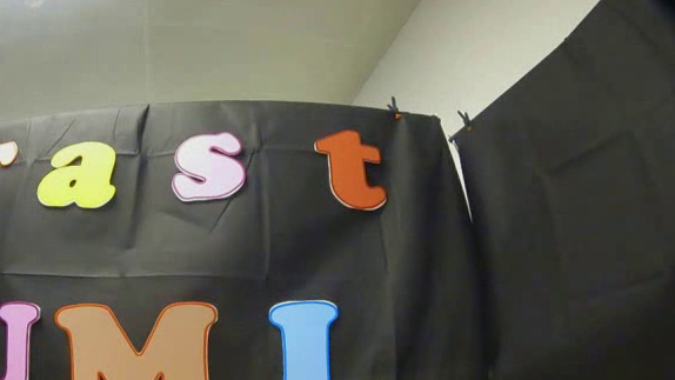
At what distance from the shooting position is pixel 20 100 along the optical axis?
82.59 inches

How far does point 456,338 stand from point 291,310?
41.9 cm

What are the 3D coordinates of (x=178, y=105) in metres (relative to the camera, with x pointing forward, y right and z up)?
(1.143, -0.463, 0.328)

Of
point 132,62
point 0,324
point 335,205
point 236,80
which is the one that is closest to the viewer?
point 0,324

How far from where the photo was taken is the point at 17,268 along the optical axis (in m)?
0.655

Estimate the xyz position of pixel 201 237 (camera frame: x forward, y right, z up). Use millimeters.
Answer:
(821, -301, -114)

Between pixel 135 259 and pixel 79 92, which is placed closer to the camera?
pixel 135 259

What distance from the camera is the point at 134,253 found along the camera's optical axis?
2.484 feet

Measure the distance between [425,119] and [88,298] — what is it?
1.211m

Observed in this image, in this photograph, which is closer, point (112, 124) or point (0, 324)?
point (0, 324)

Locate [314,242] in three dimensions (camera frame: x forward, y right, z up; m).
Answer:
(0.890, -0.053, -0.138)

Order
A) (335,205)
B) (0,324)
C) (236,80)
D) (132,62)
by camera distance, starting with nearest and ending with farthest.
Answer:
(0,324), (335,205), (132,62), (236,80)

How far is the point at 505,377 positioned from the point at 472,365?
0.101 metres

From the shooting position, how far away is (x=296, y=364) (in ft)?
2.337

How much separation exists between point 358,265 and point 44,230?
0.768 meters

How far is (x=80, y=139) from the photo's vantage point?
975 mm

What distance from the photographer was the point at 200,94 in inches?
106.28

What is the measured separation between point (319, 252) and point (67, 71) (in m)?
2.324

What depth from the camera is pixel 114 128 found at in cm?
102.7

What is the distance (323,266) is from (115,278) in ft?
1.525

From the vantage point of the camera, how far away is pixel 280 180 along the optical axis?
0.979 m

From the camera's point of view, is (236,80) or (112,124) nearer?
(112,124)

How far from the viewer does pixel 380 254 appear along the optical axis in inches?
36.66
